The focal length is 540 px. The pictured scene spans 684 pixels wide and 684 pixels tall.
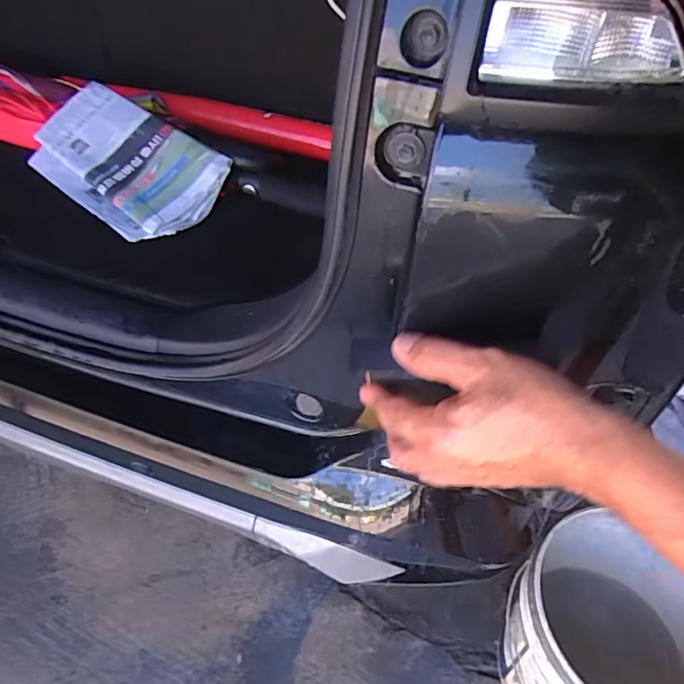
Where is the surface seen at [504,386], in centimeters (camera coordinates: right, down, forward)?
(9.0, 2.4, 29.6)

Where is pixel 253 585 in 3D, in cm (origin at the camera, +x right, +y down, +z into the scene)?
(-17.5, 48.0, 106.3)

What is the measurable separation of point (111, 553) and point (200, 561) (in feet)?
0.65

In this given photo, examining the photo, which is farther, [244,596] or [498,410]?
[244,596]

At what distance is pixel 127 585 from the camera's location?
1089 millimetres

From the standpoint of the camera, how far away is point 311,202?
0.71 m

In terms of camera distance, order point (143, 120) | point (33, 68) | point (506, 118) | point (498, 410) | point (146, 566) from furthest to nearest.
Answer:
point (146, 566)
point (33, 68)
point (143, 120)
point (498, 410)
point (506, 118)

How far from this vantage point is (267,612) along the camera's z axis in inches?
40.79

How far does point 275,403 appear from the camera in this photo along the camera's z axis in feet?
1.78

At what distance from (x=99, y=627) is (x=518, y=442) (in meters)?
1.07

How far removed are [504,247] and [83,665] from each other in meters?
1.11

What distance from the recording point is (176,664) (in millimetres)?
1003

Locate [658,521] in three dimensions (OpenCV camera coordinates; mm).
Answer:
(147, 84, 251)

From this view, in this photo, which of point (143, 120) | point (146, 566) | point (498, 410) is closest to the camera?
point (498, 410)

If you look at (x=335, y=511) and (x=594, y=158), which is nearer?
(x=594, y=158)

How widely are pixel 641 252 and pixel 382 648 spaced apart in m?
0.93

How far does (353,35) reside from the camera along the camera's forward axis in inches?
11.21

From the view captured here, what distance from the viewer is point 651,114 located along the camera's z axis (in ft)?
0.84

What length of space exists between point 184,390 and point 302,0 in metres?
0.56

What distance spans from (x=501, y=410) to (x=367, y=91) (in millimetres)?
195

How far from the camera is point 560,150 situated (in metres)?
0.27

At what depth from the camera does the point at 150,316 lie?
582 mm

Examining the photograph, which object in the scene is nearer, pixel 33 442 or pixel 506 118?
pixel 506 118
